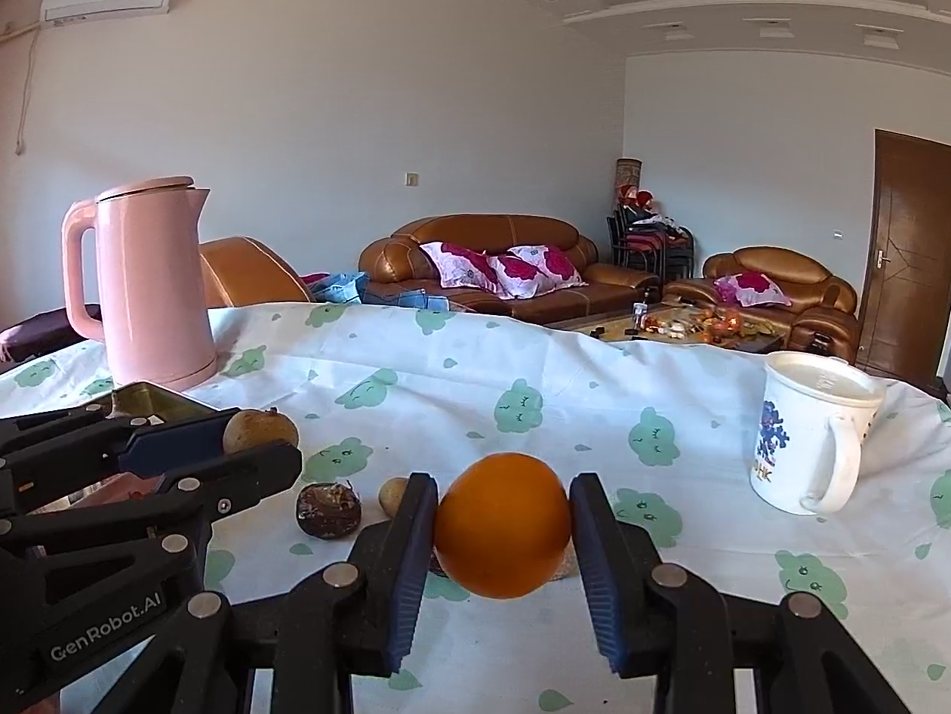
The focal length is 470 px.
Q1. Suppose a lens blur is added that grows stronger with distance from the camera. Which of the white mug or the brownish fruit at (x=253, y=427) would be less blurred?
A) the white mug
B) the brownish fruit
A1. B

Q2. Held at the same distance in front of a wrist camera, which would block less of the view, the orange at (x=504, y=515) or the white mug?
A) the white mug
B) the orange
A2. B

Q3. If you sort the orange at (x=504, y=515) and the pink kettle by x ascending, which is at index 0, the pink kettle or the orange at (x=504, y=515)?
A) the pink kettle
B) the orange
A3. A

Q4. If the robot collected items in top-down order as shown in the photo, which of the white mug or the orange at (x=504, y=515) would be collected earlier?
A) the white mug
B) the orange
A4. A

Q5. Seen from the camera, in which direction would pushing the white mug sideways never bring it nearer to the brownish fruit at (x=253, y=427): right or left?
A) right
B) left
A5. A

Q6. If the left arm grips the orange at (x=504, y=515) across its width and the right arm grips the white mug the same way, which arm's gripper is open narrower, left arm or right arm?
A) left arm
B) right arm
A6. A

